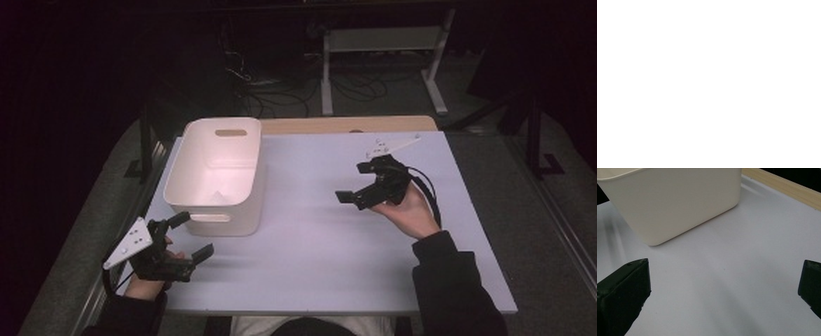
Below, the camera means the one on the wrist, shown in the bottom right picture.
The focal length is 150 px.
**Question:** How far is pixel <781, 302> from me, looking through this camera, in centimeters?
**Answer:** 21.0 centimeters

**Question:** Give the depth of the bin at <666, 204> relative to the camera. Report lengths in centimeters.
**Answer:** 25.4 centimeters

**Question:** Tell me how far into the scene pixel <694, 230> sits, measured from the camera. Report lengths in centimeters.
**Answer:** 32.9 centimeters

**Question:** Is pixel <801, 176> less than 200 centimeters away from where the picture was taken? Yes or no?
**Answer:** yes

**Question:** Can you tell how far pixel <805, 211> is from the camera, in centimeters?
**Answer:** 32.6 centimeters

